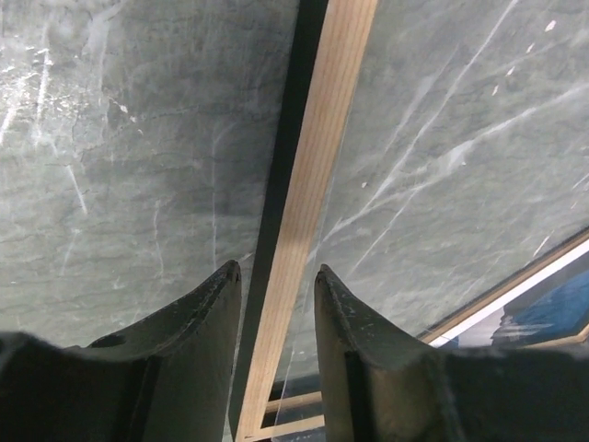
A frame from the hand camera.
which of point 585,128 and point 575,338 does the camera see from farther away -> point 575,338
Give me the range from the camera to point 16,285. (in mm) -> 154
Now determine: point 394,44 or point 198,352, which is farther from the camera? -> point 394,44
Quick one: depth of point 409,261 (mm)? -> 225
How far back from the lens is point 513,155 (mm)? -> 197
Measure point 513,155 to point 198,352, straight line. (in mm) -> 184
